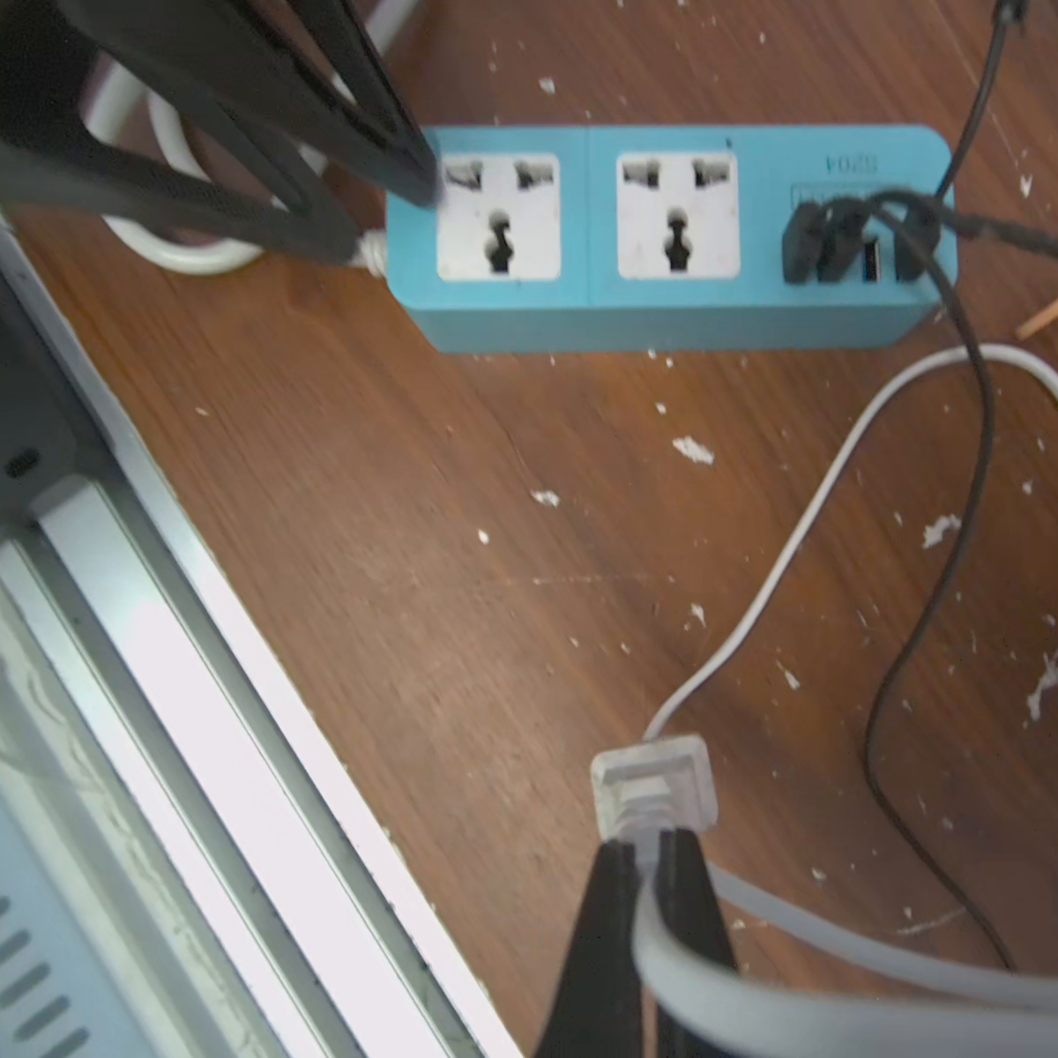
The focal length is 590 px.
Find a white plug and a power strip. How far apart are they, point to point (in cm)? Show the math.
White plug: pixel (653, 777), depth ≈ 10.8 cm
Power strip: pixel (670, 320), depth ≈ 16.8 cm
Offset in the image plane ≈ 9.8 cm
Depth offset = 16.8 - 10.8 = 6.0 cm
Total distance = sqrt(offset in the image plane^2 + depth offset^2) = sqrt(9.8^2 + 6.0^2) = 11.5 cm
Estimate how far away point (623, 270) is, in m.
0.159
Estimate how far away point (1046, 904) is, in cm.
18.1
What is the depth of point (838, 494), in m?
0.189
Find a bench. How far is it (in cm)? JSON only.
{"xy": [395, 548], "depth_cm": 18.8}
